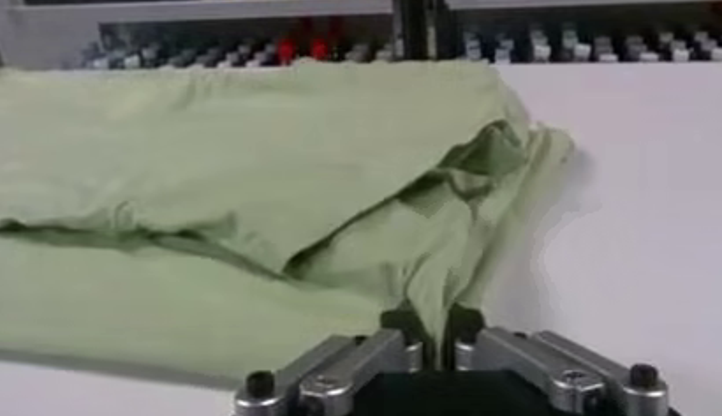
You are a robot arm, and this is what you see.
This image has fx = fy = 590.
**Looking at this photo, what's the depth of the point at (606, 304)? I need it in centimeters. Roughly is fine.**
22 cm

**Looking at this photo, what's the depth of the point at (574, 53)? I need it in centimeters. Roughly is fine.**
114 cm

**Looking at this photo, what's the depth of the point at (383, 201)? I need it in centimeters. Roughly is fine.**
30 cm

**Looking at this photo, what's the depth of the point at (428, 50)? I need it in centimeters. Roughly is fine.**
112 cm

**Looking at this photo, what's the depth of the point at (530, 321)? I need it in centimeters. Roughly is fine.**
22 cm

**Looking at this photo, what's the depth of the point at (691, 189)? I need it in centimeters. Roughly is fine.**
29 cm

